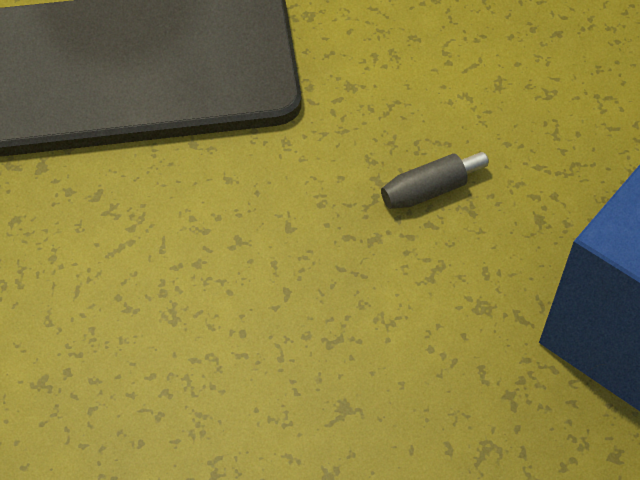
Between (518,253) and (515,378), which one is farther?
(518,253)

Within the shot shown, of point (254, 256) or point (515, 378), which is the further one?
point (254, 256)

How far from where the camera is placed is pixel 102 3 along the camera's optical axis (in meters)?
0.401

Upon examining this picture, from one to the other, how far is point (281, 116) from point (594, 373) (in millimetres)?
143

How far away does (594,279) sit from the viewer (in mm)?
280

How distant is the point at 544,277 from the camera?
33.7 cm

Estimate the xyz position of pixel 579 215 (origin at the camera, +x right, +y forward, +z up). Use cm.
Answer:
(8.9, 35.1, 0.8)

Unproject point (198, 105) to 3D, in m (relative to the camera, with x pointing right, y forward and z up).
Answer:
(-0.044, 0.370, 0.049)

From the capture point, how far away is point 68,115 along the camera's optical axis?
1.209ft

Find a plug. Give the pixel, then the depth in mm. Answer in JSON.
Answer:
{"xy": [431, 180], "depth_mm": 346}

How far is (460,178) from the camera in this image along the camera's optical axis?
1.148 feet

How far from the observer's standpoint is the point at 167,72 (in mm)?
380

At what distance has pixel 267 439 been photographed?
30.6 cm

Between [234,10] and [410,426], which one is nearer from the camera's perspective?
[410,426]

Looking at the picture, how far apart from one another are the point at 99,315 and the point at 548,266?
14.9cm

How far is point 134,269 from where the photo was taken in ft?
1.118

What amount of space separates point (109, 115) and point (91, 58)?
3.0 centimetres

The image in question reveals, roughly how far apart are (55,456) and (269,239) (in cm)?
9.9
